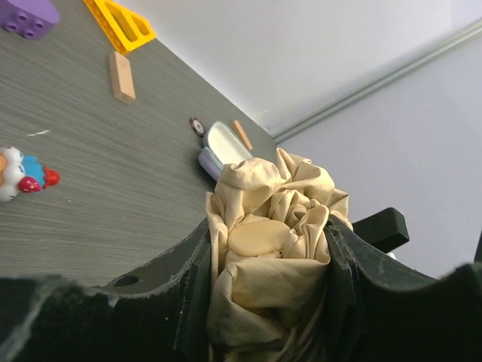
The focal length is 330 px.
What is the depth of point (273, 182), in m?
0.12
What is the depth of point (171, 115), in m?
0.54
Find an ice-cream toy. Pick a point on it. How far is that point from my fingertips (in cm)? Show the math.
Where the fingertips would meet: at (276, 221), depth ≈ 14.9 cm
Ice-cream toy: at (5, 173), depth ≈ 23.2 cm
Forward = object depth − fingertip depth = 23.2 − 14.9 = 8.3 cm
Right of the fingertips ≈ -19.7 cm
Down from the fingertips ≈ -2.4 cm
Total distance = √(forward² + right² + down²) = √(8.3² + (-19.7)² + (-2.4)²) = 21.5 cm
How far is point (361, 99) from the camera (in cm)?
98.0
